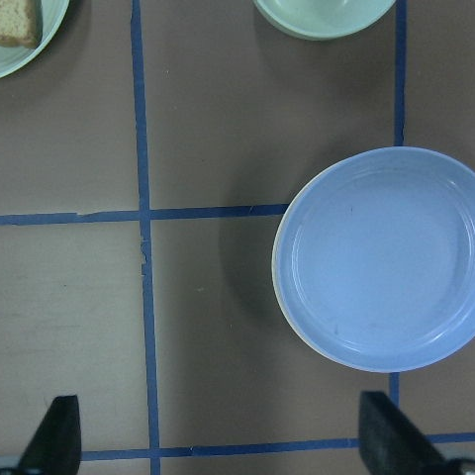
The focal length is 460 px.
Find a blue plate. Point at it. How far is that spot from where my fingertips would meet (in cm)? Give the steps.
Where the fingertips would meet: at (216, 403), depth ≈ 16.0 cm
Blue plate: at (383, 251), depth ≈ 43.8 cm
Ahead = object depth - fingertip depth = 43.8 - 16.0 = 27.8 cm
Right of the fingertips ≈ 18.0 cm
Down from the fingertips ≈ -4.4 cm
Distance = √(ahead² + right² + down²) = √(27.8² + 18.0² + (-4.4)²) = 33.4 cm
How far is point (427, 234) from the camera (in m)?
0.434
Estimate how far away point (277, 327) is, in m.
0.453
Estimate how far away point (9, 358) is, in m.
0.453
